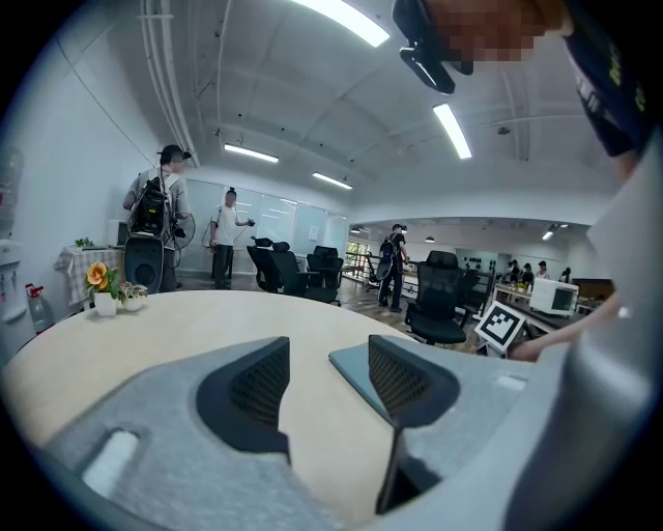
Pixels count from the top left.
Which one is less deep in the scene, pixel (x=353, y=224) or pixel (x=420, y=139)?
a) pixel (x=353, y=224) b) pixel (x=420, y=139)
b
Please tell me the depth of pixel (x=437, y=325) as seen from the camera.
a) 6.6 ft b) 2.5 ft c) 1.5 ft d) 4.0 ft
d
how far away is pixel (x=337, y=303) from the camera in this shot
a) 18.0 ft b) 9.1 ft
b
How far back from the lens is pixel (x=356, y=216)?
a) 25.3 ft b) 17.9 ft c) 50.8 ft d) 35.9 ft
b
how far is pixel (x=337, y=303) from pixel (x=356, y=216) in real life
a) 12.1 ft b) 4.1 ft c) 7.0 ft d) 20.8 ft
a
Estimate how far pixel (x=330, y=158) lies from pixel (x=353, y=224) in the physical scene.
a) 13.3 ft b) 8.0 ft c) 4.8 ft
b
distance camera pixel (x=378, y=155)
a) 1.9 ft b) 11.8 ft c) 3.5 ft d) 6.4 ft
b
Along the viewing direction, how far away is pixel (x=330, y=158)?
a) 12.4 ft b) 23.0 ft
a
